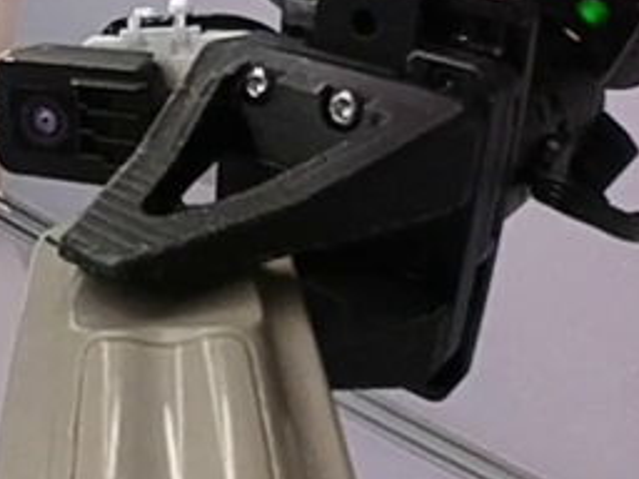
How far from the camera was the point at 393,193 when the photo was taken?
5.92 inches

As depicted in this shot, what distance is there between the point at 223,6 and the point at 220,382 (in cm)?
72.6

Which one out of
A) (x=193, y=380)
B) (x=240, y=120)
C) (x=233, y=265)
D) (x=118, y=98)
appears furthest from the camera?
(x=118, y=98)

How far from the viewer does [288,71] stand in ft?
0.561

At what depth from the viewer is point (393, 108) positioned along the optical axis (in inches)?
6.12

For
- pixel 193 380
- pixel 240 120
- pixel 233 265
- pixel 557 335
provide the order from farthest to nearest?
pixel 557 335 → pixel 240 120 → pixel 233 265 → pixel 193 380

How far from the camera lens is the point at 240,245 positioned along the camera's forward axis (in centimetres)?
13.6

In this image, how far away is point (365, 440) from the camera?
967mm

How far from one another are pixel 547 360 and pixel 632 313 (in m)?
0.110

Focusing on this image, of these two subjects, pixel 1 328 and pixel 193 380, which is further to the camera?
pixel 1 328

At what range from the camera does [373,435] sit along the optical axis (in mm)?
974

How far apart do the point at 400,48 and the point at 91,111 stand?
8.8cm

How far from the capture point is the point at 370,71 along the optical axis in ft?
0.562

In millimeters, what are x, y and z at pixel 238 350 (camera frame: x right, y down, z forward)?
(-11, 16, 121)

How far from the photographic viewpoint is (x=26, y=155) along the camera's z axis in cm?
22.6

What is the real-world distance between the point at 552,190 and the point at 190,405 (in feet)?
0.503

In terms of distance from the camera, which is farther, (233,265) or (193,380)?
(233,265)

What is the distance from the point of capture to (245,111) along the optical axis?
0.572 ft

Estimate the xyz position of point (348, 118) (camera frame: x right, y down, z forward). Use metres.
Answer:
(0.006, -0.023, 0.163)

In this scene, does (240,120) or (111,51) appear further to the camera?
(111,51)

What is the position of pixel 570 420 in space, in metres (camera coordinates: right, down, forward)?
(0.280, 0.198, 0.906)
